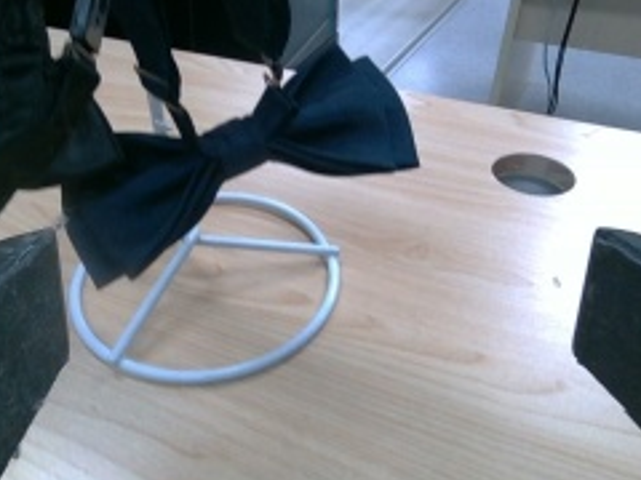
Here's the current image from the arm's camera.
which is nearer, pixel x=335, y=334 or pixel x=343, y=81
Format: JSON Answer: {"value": "pixel x=343, y=81"}
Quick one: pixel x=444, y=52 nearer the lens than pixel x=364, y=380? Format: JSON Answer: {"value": false}
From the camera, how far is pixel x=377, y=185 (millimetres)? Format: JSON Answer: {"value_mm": 364}
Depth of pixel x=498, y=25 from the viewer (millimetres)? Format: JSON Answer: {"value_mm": 2381}
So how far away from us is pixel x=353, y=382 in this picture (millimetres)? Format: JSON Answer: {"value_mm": 251}
